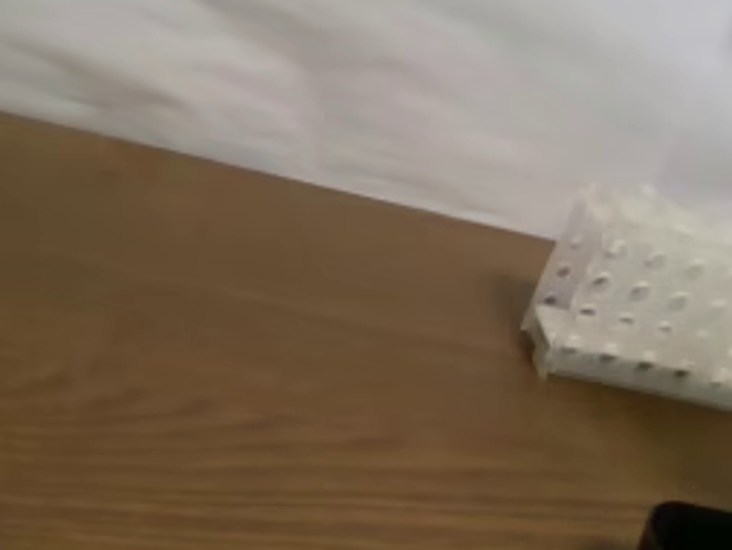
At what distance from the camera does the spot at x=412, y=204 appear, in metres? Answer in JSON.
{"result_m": 0.659}
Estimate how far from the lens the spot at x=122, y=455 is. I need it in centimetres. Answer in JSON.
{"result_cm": 36.2}
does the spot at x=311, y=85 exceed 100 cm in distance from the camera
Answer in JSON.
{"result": false}
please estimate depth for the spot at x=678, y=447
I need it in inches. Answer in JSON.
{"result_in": 19.3}
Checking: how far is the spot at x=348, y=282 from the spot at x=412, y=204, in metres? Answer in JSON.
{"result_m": 0.138}
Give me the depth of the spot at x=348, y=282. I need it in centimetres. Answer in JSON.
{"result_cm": 53.9}
